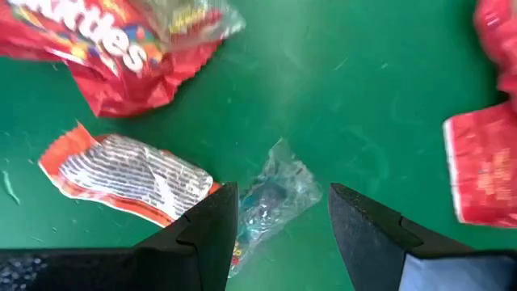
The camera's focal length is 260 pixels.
Input: Which side of the orange-red candy wrapper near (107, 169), left or right in the camera view, faces away from the red packet near (481, 129)?
Output: left
Input: As the camera sees it, on which side, left or right, is the orange-red candy wrapper free to be touched without a sideways swipe also catching the red packet near (481, 129)?
Output: left
